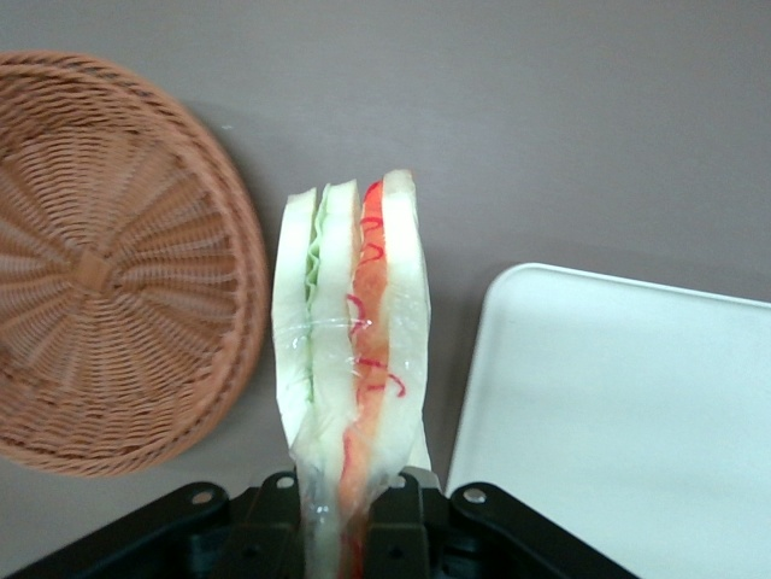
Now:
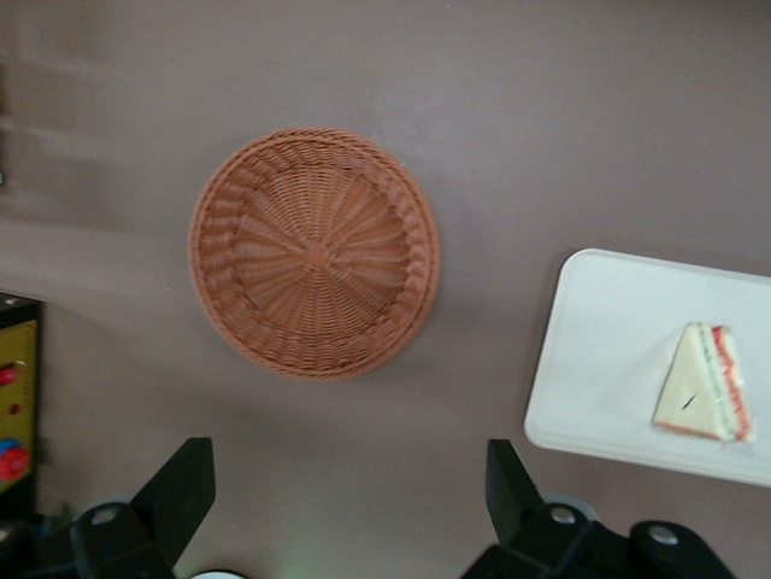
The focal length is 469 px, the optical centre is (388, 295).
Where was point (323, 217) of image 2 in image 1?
[100, 211]
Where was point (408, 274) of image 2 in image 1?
[239, 303]
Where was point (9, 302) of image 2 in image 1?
out of view
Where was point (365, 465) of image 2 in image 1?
out of view
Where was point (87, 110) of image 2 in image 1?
out of view
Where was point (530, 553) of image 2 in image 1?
on the gripper
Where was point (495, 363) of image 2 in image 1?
hidden
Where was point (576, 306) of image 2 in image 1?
[512, 355]
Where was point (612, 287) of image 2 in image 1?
[569, 324]
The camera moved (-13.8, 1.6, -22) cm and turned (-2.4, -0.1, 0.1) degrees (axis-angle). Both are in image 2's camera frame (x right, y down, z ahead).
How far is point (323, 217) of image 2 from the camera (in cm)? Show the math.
In image 1: (100, 211)
Lens distortion: small
With the camera's turn undone = (100, 211) rotated by (2.4, 0.1, -0.1) degrees = (99, 191)
Shift in x = 99 - 323 = -224 px
Pixels from centre = 99 - 388 = -289 px
Depth = (focal length * move right - pixels from centre * move ahead) / shift = (469 * (-13.8) - (-289) * (-22)) / (-224) = (-6472.2 - 6358) / (-224) = -12830.2 / (-224) = 57.3 cm
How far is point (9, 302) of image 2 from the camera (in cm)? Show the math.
In image 1: out of view, so can't triangulate
Depth: about 59.5 cm
